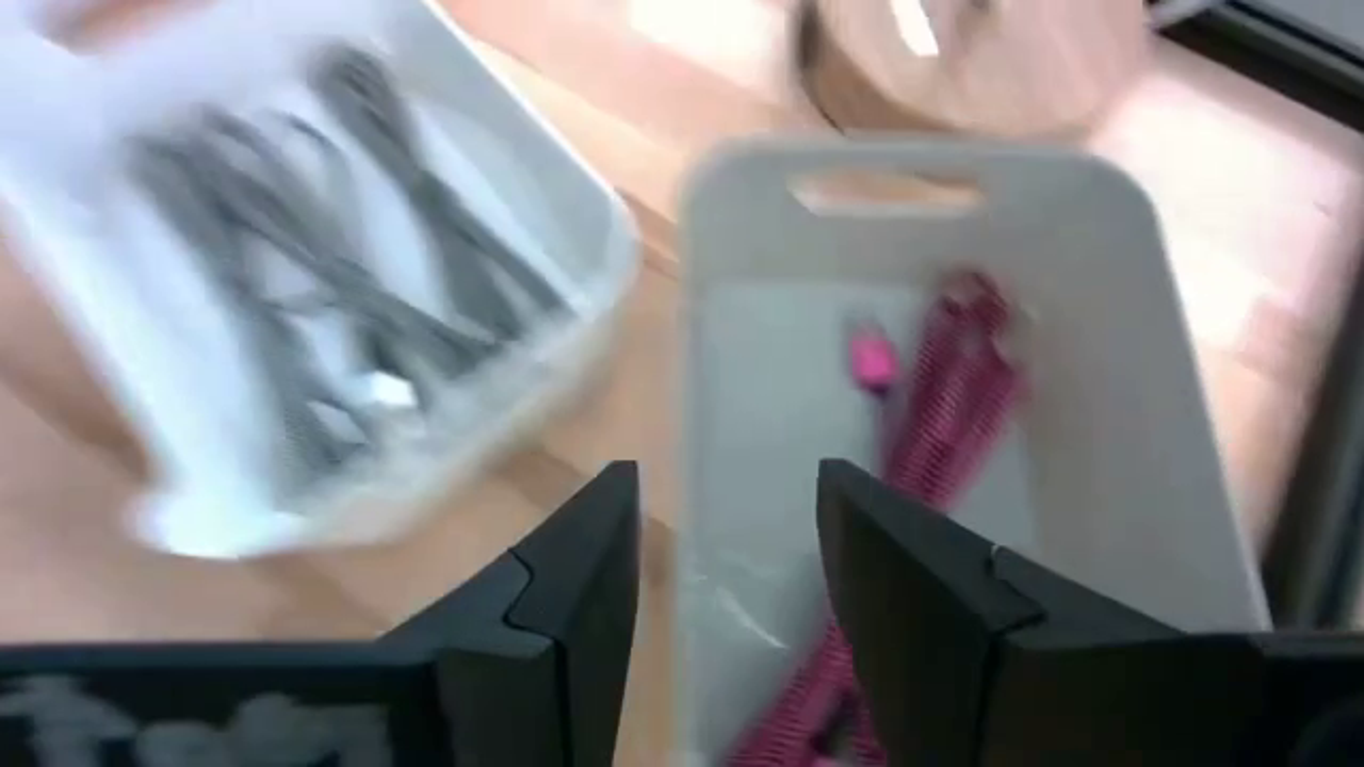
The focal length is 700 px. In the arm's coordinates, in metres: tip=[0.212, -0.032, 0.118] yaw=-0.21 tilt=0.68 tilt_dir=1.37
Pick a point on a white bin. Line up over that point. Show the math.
White bin: at (1096, 493)
Where the gripper would land: (713, 559)
Gap right in the picture ≈ 0.118 m
Gap up in the picture ≈ 0.018 m
Picture right, in the arm's axes = (cos(yaw), sin(yaw)) = (cos(-0.21), sin(-0.21)) = (0.978, -0.208)
Picture up, in the arm's axes = (-sin(yaw), cos(yaw)) = (0.208, 0.978)
Move = gap right × picture right + gap up × picture up = 0.118 × (0.978, -0.208) + 0.018 × (0.208, 0.978) = (0.119, -0.007) m
New position = tip + move = (0.212, -0.032) + (0.119, -0.007) = (0.331, -0.039) m
Distance to move = √(0.119² + (-0.007)²) = 0.119 m
Already lined up (within 0.02 m)? 0.119 ≥ 0.02, so no
